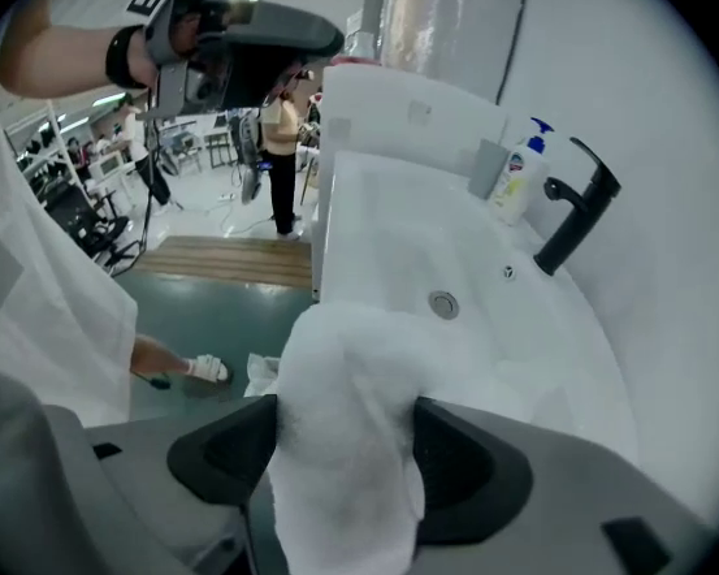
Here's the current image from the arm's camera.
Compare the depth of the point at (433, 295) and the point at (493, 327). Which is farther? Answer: point at (433, 295)
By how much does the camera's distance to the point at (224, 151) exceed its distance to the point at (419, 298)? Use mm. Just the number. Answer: 2594
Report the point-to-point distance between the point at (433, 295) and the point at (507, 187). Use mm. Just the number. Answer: 256
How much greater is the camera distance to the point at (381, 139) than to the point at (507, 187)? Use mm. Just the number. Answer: 167
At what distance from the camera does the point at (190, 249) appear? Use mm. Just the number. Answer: 1667
